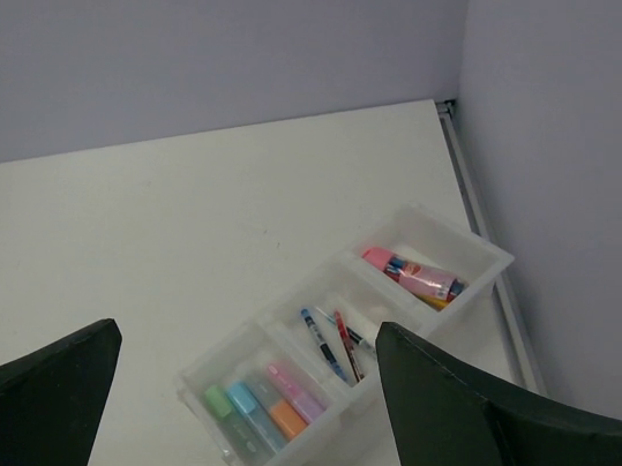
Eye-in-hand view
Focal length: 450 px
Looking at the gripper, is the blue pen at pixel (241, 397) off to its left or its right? left
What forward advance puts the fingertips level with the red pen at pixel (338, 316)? 236 millimetres
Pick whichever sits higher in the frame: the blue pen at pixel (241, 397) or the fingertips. the fingertips
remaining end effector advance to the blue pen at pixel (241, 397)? 145 millimetres
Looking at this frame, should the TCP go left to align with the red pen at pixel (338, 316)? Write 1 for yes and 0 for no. 0
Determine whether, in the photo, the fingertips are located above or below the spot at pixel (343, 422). above
